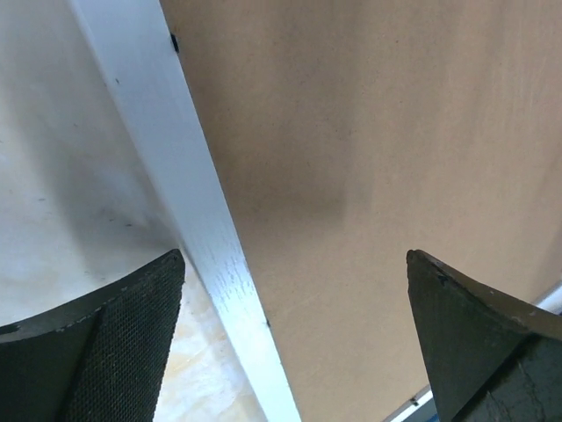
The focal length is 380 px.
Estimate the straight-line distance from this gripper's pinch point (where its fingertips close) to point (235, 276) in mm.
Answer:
33

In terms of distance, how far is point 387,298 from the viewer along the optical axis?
238mm

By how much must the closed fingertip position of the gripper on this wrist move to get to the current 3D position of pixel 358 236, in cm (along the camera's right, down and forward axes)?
(3.4, -0.6, 4.5)

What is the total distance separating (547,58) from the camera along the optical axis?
195mm

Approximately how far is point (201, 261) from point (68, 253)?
4.7cm

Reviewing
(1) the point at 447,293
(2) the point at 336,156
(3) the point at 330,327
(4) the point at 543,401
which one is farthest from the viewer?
(3) the point at 330,327

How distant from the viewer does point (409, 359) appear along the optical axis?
30.0cm

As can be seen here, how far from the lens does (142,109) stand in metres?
0.12

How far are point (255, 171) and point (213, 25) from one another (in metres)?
0.05

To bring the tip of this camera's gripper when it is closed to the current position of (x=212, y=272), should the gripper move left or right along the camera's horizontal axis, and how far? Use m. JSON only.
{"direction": "left", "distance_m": 0.035}

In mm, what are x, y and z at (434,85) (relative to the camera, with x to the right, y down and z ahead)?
(69, -56, 166)

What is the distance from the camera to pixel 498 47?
0.568 feet

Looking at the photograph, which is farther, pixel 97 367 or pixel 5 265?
pixel 5 265

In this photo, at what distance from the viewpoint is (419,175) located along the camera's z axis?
0.631ft

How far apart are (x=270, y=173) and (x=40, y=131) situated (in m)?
0.08

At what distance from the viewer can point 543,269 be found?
0.35 m

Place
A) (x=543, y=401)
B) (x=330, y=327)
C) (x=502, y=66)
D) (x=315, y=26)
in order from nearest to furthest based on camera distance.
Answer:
(x=543, y=401) → (x=315, y=26) → (x=502, y=66) → (x=330, y=327)

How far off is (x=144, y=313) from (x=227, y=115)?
69 mm

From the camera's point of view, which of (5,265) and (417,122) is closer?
(5,265)

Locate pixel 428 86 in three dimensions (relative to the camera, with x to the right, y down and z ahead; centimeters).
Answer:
(6.6, -5.5, 16.5)

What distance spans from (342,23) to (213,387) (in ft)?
0.63

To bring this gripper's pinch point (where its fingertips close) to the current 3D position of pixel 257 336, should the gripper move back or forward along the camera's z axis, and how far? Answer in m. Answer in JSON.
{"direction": "forward", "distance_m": 0.046}

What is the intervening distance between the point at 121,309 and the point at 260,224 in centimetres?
7.4

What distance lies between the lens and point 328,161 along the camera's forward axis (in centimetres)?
16.0

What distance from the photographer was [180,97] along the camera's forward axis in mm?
120

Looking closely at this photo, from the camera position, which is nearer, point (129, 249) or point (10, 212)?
point (10, 212)

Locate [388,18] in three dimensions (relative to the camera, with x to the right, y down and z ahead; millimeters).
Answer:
(40, -72, 140)
